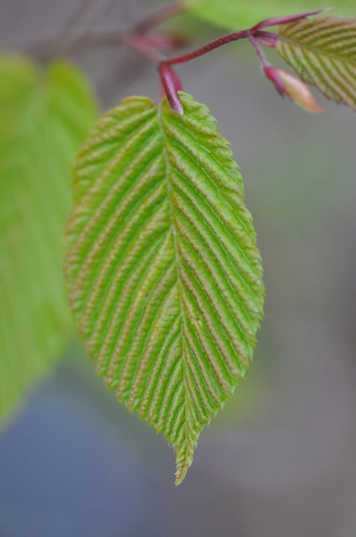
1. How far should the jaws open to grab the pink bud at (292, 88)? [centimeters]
Looks like 0.3 centimeters.
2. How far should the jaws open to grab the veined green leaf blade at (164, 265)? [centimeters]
Looks like 2.9 centimeters.
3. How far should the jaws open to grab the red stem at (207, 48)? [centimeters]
Looks like 0.1 centimeters.
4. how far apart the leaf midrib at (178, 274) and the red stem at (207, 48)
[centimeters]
The distance is about 3.4 centimeters.
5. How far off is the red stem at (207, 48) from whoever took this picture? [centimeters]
It's roughly 11.5 centimeters from the lens.
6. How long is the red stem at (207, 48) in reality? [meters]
Approximately 0.012 meters.
